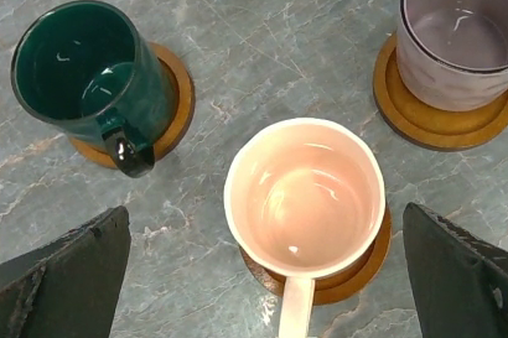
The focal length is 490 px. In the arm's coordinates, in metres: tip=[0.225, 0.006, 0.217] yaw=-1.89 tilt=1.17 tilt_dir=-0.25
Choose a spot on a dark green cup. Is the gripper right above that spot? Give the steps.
Dark green cup: pixel (88, 77)
Where the gripper would land: (311, 267)
Gap right in the image: about -0.171 m
Gap up in the image: about 0.148 m
Image right, in the arm's axes = (cos(yaw), sin(yaw)) = (cos(-1.89), sin(-1.89)) = (-0.314, -0.949)
Image up, in the arm's axes = (-sin(yaw), cos(yaw)) = (0.949, -0.314)
Move = gap right * image right + gap up * image up = -0.171 * (-0.314, -0.949) + 0.148 * (0.949, -0.314) = (0.194, 0.116) m
Target = tip + move = (0.225, 0.006) + (0.194, 0.116) = (0.419, 0.122) m
Length of the move = sqrt(0.194^2 + 0.116^2) = 0.226 m
Lined up (within 0.02 m)? 0.226 >= 0.02, so no
